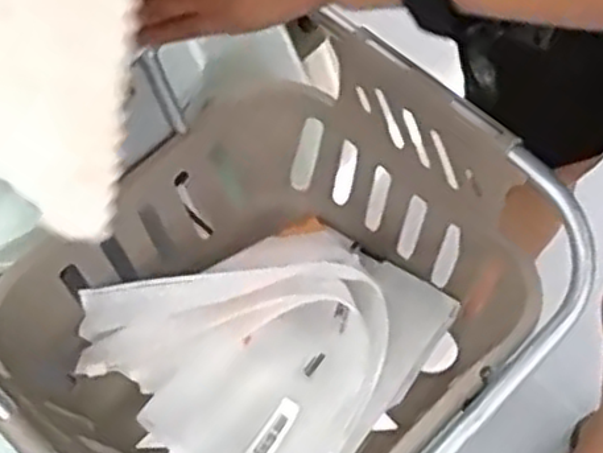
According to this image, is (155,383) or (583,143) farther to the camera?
(583,143)

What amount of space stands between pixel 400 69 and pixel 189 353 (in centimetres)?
22.4

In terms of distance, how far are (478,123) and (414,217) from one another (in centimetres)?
10.2

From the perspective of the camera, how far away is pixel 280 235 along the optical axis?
2.069 ft

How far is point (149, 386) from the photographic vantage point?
1.889 feet

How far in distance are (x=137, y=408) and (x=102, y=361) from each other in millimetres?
48

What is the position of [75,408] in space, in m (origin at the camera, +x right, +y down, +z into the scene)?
(-0.145, 0.117, 0.551)

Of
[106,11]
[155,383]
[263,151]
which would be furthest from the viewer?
[263,151]

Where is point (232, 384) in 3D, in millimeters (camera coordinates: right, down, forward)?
(-45, 103, 564)

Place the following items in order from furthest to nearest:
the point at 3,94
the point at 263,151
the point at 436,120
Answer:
the point at 263,151
the point at 436,120
the point at 3,94

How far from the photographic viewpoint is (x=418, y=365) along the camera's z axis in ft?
1.853

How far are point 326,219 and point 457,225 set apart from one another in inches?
4.56

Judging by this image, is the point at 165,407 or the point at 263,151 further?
the point at 263,151

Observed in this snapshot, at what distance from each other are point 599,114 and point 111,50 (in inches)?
17.80

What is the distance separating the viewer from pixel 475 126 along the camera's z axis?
0.497 m

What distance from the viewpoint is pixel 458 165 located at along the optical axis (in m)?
0.525

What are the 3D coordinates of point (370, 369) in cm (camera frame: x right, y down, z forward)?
(4.4, 9.1, 55.5)

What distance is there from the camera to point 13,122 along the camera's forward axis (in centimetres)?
38.1

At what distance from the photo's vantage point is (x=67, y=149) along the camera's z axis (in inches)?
14.86

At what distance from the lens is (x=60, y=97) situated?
369 millimetres

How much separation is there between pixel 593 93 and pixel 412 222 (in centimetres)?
20.2

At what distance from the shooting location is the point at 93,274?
0.569 m

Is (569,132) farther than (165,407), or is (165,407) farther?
(569,132)
